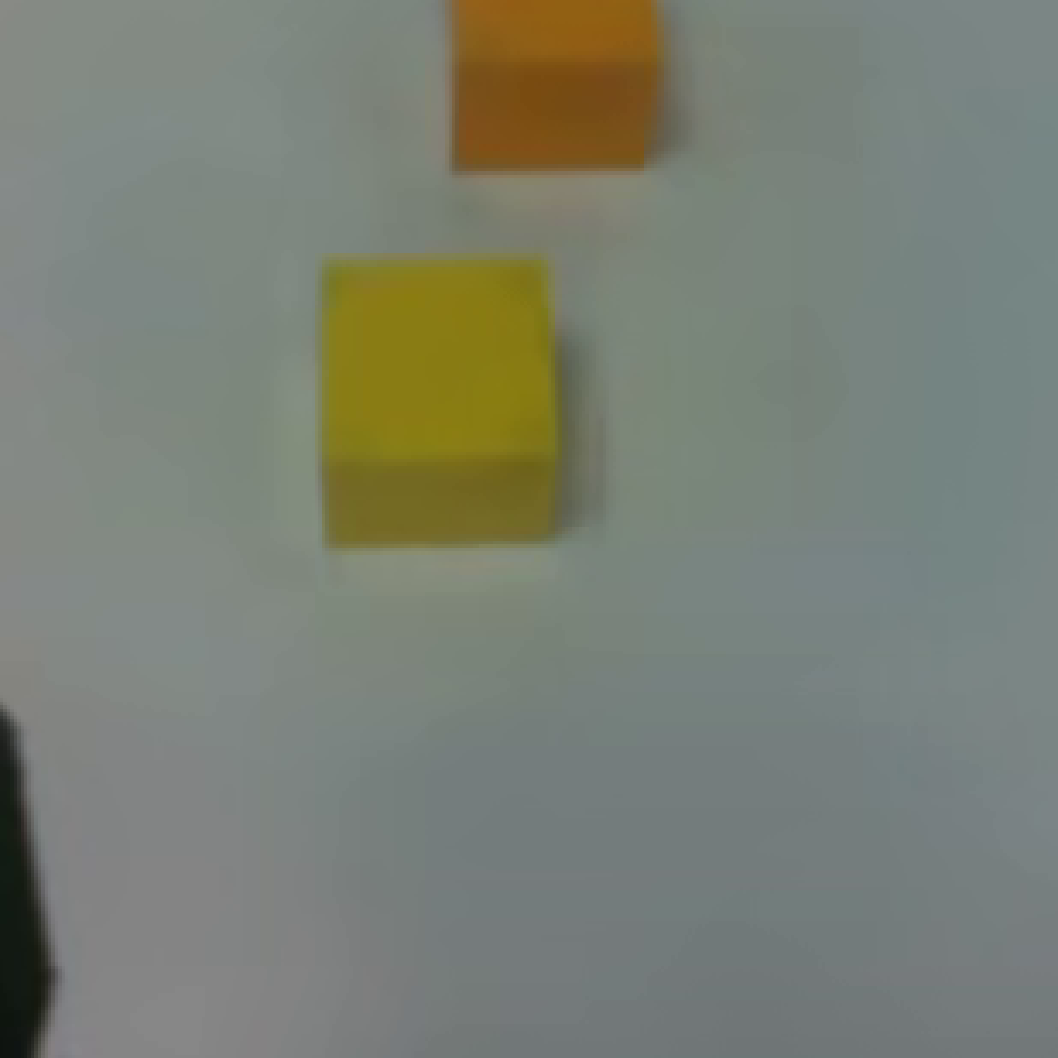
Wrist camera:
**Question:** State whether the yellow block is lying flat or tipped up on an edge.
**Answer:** Lying flat

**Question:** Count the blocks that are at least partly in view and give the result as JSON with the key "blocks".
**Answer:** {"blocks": 2}

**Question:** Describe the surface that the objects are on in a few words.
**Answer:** A plain, pale grey surface

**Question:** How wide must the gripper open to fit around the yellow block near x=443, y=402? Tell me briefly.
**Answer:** Something like 4.1 centimeters.

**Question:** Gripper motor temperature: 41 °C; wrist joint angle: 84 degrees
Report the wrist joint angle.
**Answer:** The wrist joint angle is 84 degrees.

